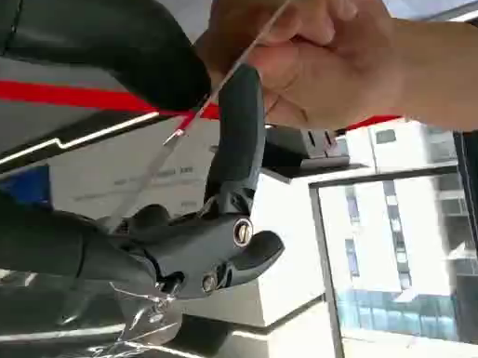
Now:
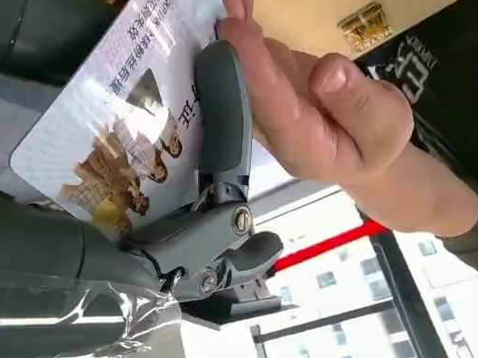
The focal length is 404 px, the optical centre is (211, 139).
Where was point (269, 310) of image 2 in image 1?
[334, 166]
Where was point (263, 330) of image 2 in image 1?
[317, 177]
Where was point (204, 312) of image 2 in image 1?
[272, 165]
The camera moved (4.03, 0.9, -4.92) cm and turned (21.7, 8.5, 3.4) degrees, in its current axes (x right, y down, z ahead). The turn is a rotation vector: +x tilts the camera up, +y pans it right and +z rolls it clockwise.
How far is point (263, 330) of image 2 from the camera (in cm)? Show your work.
In image 1: (317, 177)
Lens distortion: small
With the camera's turn undone = (317, 177) rotated by (-21.7, -8.5, -3.4) degrees = (270, 336)
Parallax in x = 270 - 263 = 7 px, too small to triangulate
Estimated depth ≈ 315.6 cm
